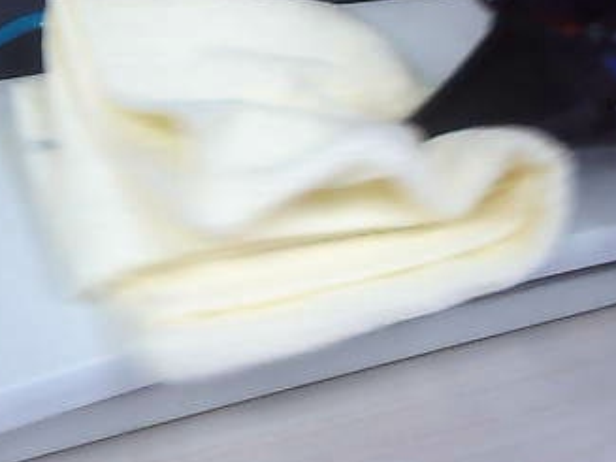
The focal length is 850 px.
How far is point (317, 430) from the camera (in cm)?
31.8
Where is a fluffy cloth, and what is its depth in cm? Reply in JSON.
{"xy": [236, 187], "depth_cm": 29.4}
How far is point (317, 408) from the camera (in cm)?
32.7
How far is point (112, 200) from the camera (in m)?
0.31
